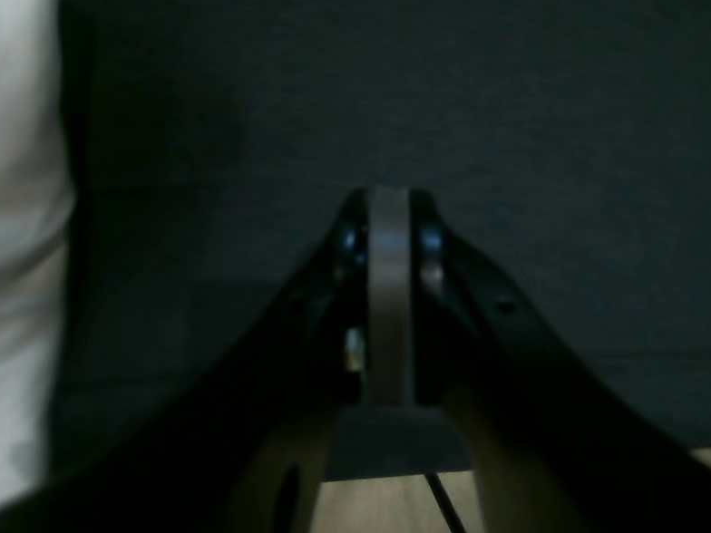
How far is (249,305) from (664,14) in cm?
22.2

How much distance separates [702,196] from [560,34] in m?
0.109

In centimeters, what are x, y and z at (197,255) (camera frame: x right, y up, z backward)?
(-5.9, 0.4, -19.5)

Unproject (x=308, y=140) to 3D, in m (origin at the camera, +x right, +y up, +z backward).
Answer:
(-0.017, 0.049, -0.195)

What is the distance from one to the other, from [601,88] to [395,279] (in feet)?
0.587

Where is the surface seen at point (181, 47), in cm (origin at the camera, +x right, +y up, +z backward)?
(-6.1, 7.8, -18.2)

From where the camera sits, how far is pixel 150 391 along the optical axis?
20.1cm

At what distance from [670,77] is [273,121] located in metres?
0.181

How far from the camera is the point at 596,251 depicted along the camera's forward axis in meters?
0.226

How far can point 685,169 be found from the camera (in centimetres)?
22.7

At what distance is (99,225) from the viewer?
188mm

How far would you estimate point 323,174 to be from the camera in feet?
0.649

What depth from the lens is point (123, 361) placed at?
0.648 feet

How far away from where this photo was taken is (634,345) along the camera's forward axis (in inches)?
9.44

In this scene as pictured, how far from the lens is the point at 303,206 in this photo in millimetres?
198

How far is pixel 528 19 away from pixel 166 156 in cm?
15.4

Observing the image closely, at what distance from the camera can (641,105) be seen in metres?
0.217
